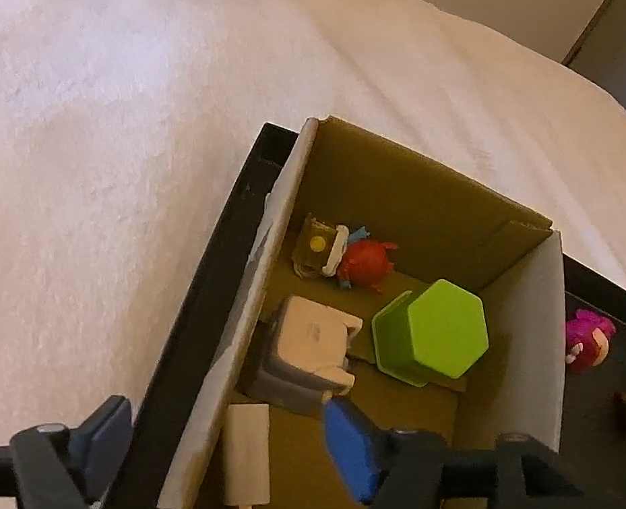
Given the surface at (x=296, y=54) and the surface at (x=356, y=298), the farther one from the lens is the surface at (x=296, y=54).
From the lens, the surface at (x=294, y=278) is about 304 millimeters away.
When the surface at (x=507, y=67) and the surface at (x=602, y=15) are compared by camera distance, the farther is the surface at (x=602, y=15).
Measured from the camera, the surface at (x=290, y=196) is 215 millimeters away.
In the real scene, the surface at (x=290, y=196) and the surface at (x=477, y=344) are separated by 127 millimeters, point to point.
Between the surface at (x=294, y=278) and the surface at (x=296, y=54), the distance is 261 millimeters.
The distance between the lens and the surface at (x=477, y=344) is 254 millimeters.
